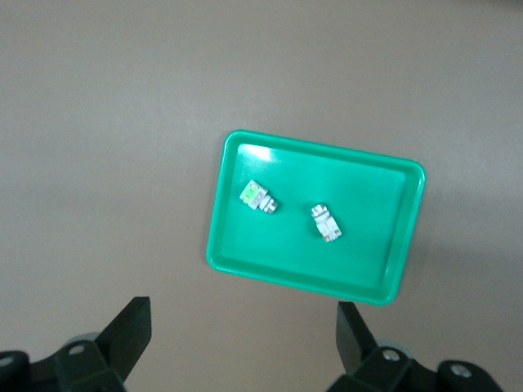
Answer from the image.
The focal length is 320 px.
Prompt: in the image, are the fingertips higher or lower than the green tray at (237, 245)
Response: lower

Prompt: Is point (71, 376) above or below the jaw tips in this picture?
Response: below

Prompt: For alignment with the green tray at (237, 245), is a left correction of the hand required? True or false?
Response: true

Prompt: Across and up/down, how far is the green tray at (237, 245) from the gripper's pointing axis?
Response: left: 4.0 cm, down: 5.9 cm

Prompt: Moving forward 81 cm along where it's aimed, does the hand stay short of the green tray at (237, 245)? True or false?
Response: false

